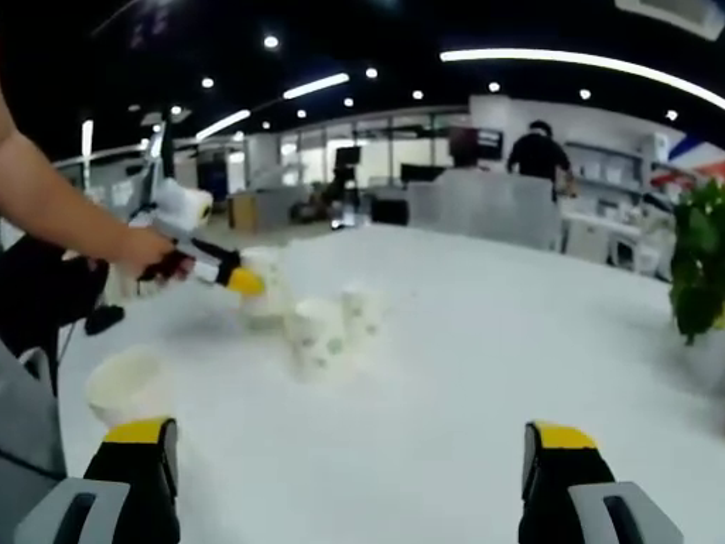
**Is the breadth of the paper cup at (318, 338) smaller than 0.96 in?**
nope

**How long does the paper cup at (318, 338) measure from end to end?**
3.4 in

**If I'm looking through this camera, how far away is the paper cup at (318, 338)?**
12.1 in

